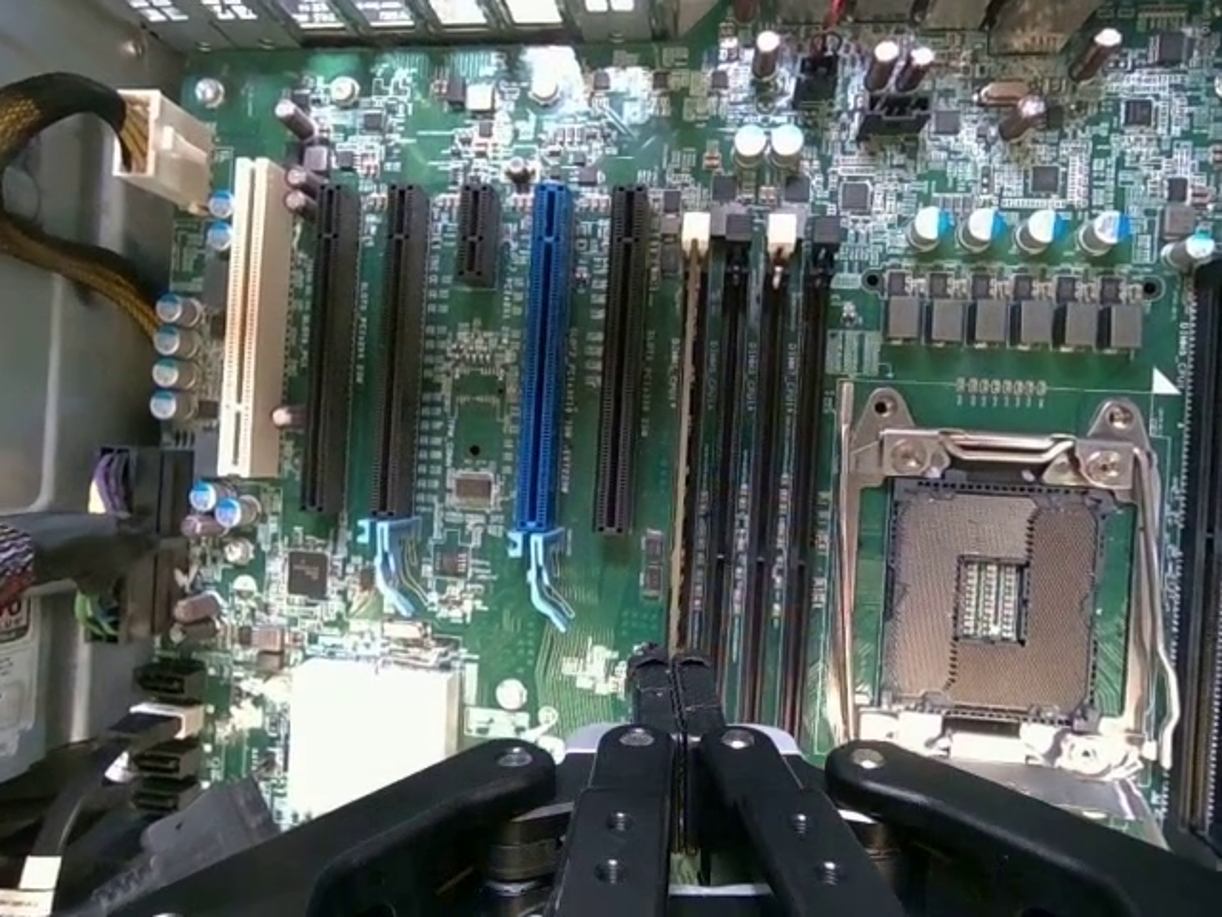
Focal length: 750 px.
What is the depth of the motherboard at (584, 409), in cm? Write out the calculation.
Real size: about 27.1 cm
Endpoints: (154, 403), (1188, 419)
Size in the image = sqrt((1188 - 154)^2 + (419 - 403)^2) = 1034 px
Distance from the camera = focal length * real size / size in the image = 750 * 27.1 / 1034 = 19.7 cm
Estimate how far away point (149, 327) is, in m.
0.21
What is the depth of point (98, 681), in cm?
21.2
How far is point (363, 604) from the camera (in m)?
0.21
